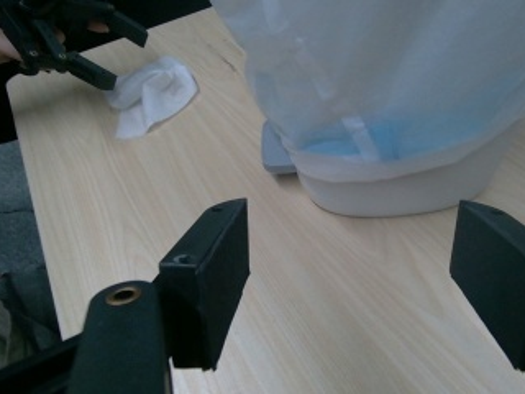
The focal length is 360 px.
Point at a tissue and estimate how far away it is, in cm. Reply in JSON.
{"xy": [153, 94], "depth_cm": 42.7}
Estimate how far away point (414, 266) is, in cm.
28.1
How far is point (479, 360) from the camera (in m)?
0.236
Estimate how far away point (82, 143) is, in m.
0.402
